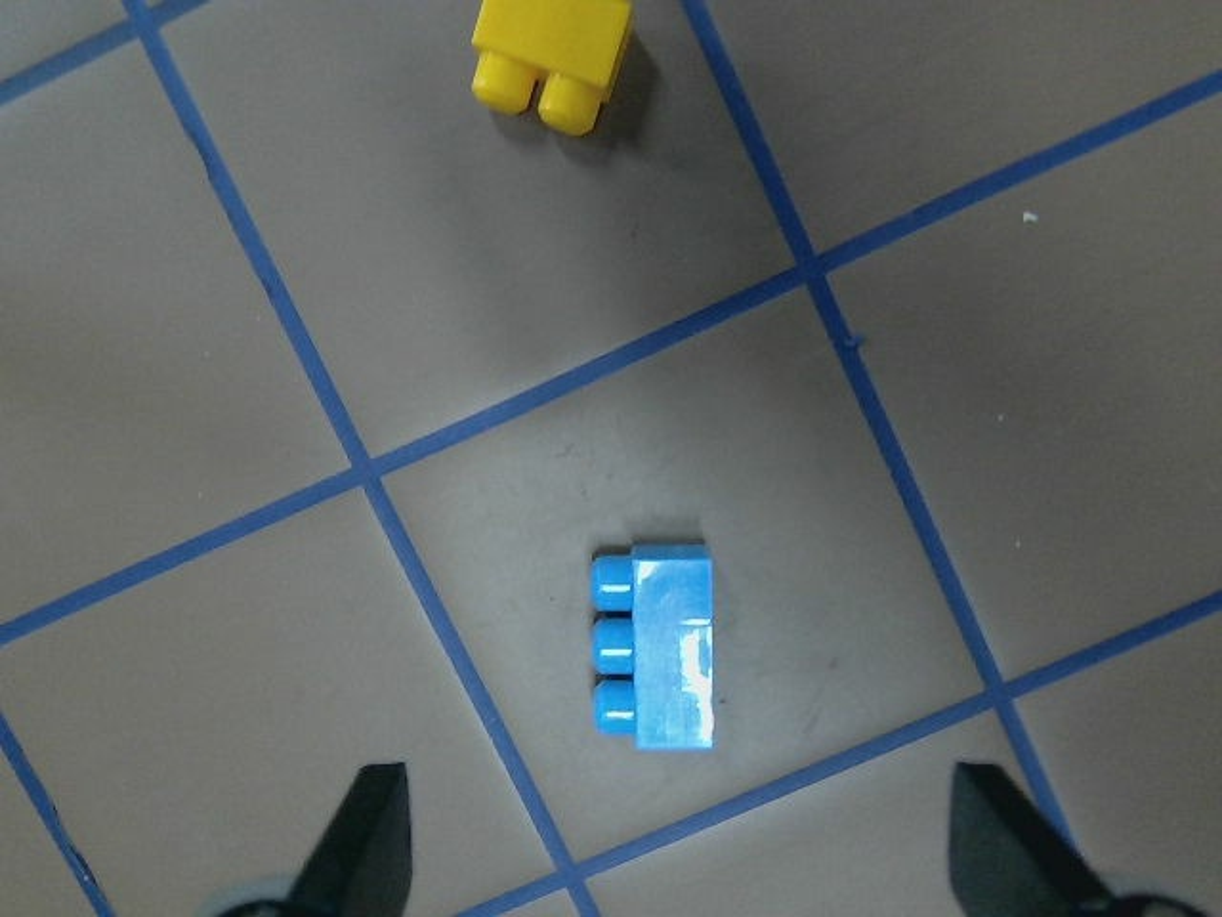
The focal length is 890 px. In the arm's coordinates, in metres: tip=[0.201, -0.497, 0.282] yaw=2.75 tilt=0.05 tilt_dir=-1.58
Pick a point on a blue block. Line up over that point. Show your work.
Blue block: at (659, 648)
Going straight down, the gripper lands at: (656, 539)
Offset right in the picture ≈ 0.000 m
Offset up in the picture ≈ -0.048 m
Picture right, in the arm's axes = (cos(yaw), sin(yaw)) = (cos(2.75), sin(2.75)) = (-0.924, 0.382)
Picture up, in the arm's axes = (-sin(yaw), cos(yaw)) = (-0.382, -0.924)
Move = offset right × picture right + offset up × picture up = 0.000 × (-0.924, 0.382) + (-0.048) × (-0.382, -0.924) = (0.018, 0.044) m
New position = tip + move = (0.201, -0.497) + (0.018, 0.044) = (0.219, -0.453) m
Distance to move = √(0.018² + 0.044²) = 0.048 m
Lined up already (within 0.02 m)? 0.048 ≥ 0.02, so no
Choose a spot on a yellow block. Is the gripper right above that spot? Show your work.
Yellow block: at (556, 46)
Going straight down, the gripper lands at: (656, 539)
Offset right in the picture ≈ -0.039 m
Offset up in the picture ≈ 0.223 m
Picture right, in the arm's axes = (cos(yaw), sin(yaw)) = (cos(2.75), sin(2.75)) = (-0.924, 0.382)
Picture up, in the arm's axes = (-sin(yaw), cos(yaw)) = (-0.382, -0.924)
Move = offset right × picture right + offset up × picture up = -0.039 × (-0.924, 0.382) + 0.223 × (-0.382, -0.924) = (-0.049, -0.221) m
New position = tip + move = (0.201, -0.497) + (-0.049, -0.221) = (0.152, -0.718) m
Distance to move = √((-0.049)² + (-0.221)²) = 0.226 m
Lined up (within 0.02 m)? 0.226 ≥ 0.02, so no
